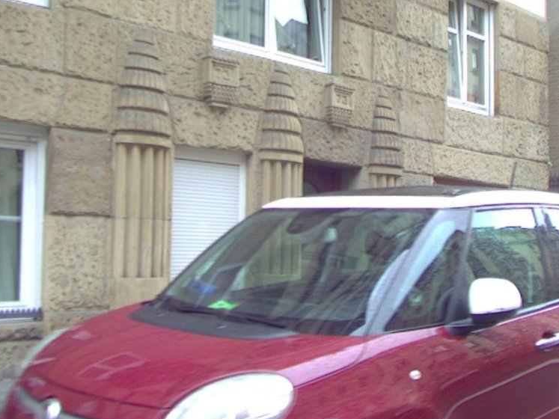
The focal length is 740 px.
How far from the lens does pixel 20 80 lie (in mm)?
6404

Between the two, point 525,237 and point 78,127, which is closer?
point 525,237

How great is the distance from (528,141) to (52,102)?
8486 millimetres

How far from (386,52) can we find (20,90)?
523 cm

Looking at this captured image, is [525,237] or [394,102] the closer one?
[525,237]

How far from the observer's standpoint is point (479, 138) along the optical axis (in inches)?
451

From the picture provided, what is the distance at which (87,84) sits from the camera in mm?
6860

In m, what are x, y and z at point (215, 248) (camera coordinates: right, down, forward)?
(-0.34, 0.20, 3.88)

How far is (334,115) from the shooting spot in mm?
9151

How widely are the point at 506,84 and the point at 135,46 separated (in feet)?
22.9

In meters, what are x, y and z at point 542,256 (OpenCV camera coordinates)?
(1.25, 0.22, 3.63)

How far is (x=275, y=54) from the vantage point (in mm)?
8843

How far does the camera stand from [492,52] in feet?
39.6

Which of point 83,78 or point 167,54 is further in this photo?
point 167,54

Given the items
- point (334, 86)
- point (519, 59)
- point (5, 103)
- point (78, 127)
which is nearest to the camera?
point (5, 103)

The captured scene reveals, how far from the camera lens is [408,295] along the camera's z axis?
5205 millimetres

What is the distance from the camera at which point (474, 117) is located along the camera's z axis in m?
11.4

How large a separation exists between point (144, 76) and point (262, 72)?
5.45 feet

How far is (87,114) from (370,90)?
13.7 ft

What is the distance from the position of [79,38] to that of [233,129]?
6.47 feet

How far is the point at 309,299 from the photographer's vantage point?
14.6 ft

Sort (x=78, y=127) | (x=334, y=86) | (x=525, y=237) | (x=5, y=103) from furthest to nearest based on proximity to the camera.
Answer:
(x=334, y=86) → (x=78, y=127) → (x=5, y=103) → (x=525, y=237)

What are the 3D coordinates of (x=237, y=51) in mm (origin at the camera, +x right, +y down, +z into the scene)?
(-469, -1672, 8163)
